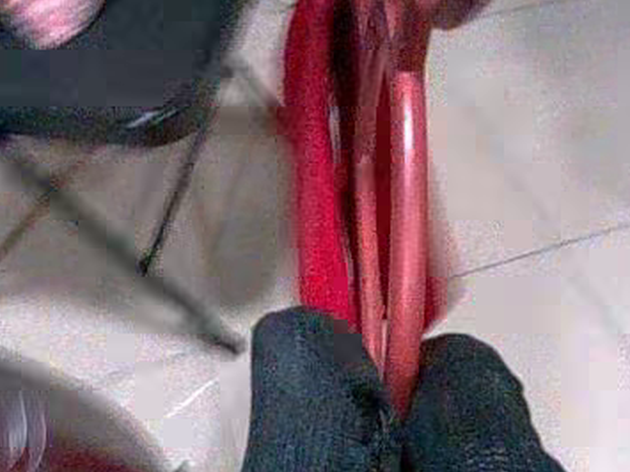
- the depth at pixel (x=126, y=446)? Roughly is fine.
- about 0.47 metres
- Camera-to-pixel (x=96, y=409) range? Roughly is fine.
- about 0.46 metres
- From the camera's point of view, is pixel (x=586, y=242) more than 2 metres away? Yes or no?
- no
